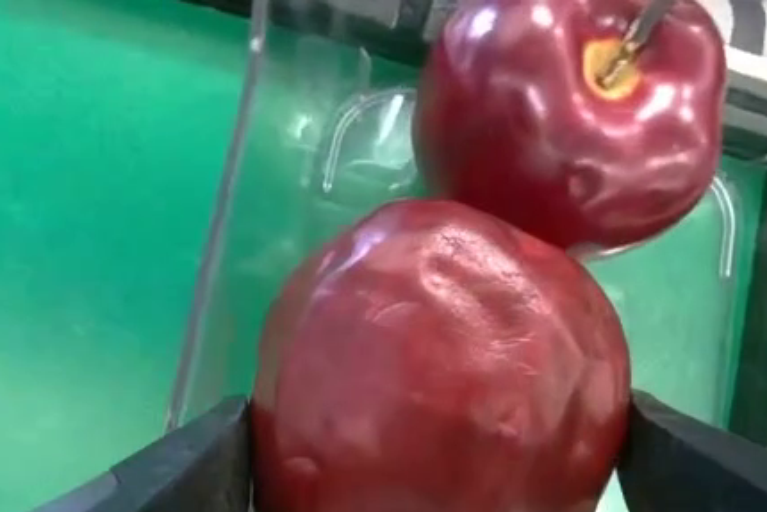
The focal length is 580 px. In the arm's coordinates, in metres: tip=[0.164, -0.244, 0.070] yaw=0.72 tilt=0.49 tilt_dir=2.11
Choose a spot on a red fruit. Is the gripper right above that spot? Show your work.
Red fruit: at (441, 391)
Spot straight below the gripper: (448, 418)
Offset right in the image ~ -0.006 m
Offset up in the image ~ 0.005 m
Image right, in the arm's axes = (cos(yaw), sin(yaw)) = (cos(0.72), sin(0.72)) = (0.752, 0.659)
Image up, in the arm's axes = (-sin(yaw), cos(yaw)) = (-0.659, 0.752)
Move = offset right * image right + offset up * image up = -0.006 * (0.752, 0.659) + 0.005 * (-0.659, 0.752) = (-0.008, 0.000) m
Target = tip + move = (0.164, -0.244) + (-0.008, 0.000) = (0.156, -0.244) m
Distance to move = sqrt((-0.008)**2 + 0.000**2) = 0.008 m
Lined up (within 0.02 m)? 0.008 < 0.02, so yes
